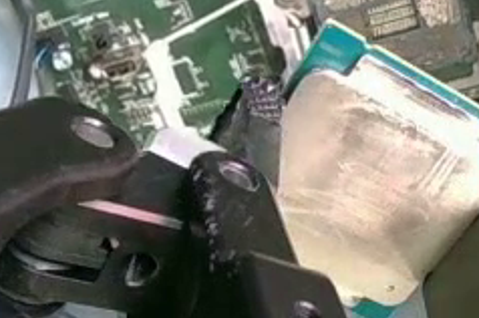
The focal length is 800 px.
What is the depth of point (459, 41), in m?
0.317
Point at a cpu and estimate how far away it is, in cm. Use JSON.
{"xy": [391, 168], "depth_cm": 14.5}
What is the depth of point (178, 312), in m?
0.109
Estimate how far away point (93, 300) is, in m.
0.105
